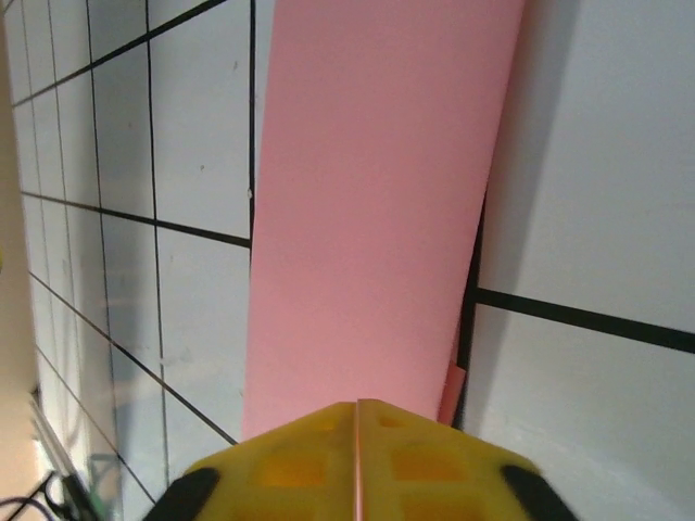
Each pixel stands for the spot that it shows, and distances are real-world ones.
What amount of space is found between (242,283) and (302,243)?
46 mm

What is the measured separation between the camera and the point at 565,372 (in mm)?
96

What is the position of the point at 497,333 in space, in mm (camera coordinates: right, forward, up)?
(38, 107, -17)

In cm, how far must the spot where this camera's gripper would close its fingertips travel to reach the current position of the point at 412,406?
4.0

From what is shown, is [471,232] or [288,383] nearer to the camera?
[471,232]

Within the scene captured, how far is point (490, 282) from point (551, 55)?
52 millimetres

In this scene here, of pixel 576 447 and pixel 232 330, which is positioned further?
pixel 232 330

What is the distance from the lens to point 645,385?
0.281ft

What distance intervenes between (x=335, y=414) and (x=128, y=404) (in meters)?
0.30

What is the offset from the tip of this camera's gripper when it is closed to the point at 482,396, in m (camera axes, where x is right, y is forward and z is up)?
(0.033, 0.019, 0.000)

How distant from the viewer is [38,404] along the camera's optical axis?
0.61 meters

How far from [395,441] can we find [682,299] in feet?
0.20

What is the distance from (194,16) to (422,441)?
0.20 m

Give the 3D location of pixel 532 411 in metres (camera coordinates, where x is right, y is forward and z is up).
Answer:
(0.045, 0.103, -0.035)

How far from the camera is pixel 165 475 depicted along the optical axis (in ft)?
0.92

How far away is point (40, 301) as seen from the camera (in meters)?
0.51

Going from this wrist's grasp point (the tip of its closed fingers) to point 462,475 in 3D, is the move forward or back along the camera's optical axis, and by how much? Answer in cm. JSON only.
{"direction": "back", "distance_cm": 3.0}

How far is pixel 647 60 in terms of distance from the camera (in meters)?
0.08

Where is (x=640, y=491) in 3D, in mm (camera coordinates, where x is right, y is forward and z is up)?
(61, 88, -47)

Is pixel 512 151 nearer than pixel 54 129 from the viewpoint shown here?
Yes

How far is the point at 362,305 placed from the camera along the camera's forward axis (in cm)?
13.9

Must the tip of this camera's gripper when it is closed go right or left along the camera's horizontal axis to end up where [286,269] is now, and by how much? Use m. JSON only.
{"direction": "left", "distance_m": 0.025}

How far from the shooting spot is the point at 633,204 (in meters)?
0.08

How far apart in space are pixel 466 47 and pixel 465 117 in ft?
0.06

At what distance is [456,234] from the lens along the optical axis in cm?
11.2

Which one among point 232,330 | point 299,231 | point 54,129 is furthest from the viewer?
point 54,129

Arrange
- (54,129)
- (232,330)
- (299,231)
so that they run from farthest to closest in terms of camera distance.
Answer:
(54,129) > (232,330) > (299,231)
